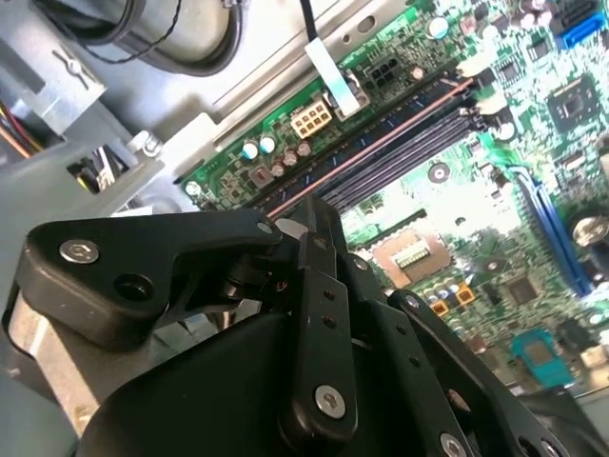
Of point [578, 143] and the ram @ [371, 147], which sits deeper in the scene?
Point [578, 143], I'd say.

Of point [219, 71] and point [358, 268], which sits deeper in the scene?
Point [219, 71], I'd say.

Of point [71, 288] and point [465, 300], which sits deeper in the scene?
Point [465, 300], I'd say.

Camera distance of point [242, 375]?
That's 6.8 centimeters.

What distance is point [158, 372] from the camera at?
Around 6.1 centimeters.

Give me the direct distance from point [358, 268] to the ram @ [371, 147].
Roughly 6.9 centimeters.

I'm wondering how far point [219, 71] is from point [158, 372].
Somewhere around 16.9 centimeters.

